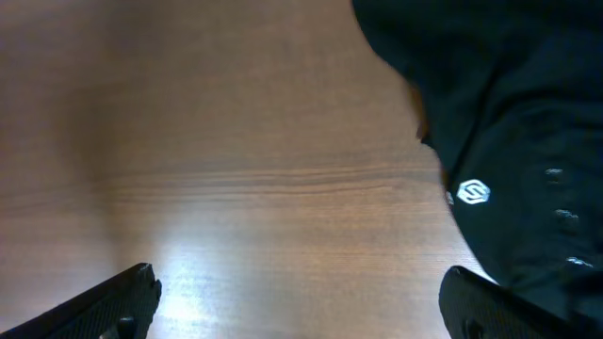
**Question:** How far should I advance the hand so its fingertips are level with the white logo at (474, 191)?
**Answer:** 16.7 centimetres

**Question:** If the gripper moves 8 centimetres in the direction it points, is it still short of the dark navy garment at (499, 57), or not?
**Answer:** yes

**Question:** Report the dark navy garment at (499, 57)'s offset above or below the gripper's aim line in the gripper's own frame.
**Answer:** up: 5.1 centimetres

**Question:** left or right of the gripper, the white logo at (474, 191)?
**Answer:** right

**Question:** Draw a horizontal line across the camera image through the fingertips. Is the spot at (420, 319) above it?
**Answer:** no

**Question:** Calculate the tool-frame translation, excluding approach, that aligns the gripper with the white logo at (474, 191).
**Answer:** right: 15.5 centimetres / down: 5.9 centimetres

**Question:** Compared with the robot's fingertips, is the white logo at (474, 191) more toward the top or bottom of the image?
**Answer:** top

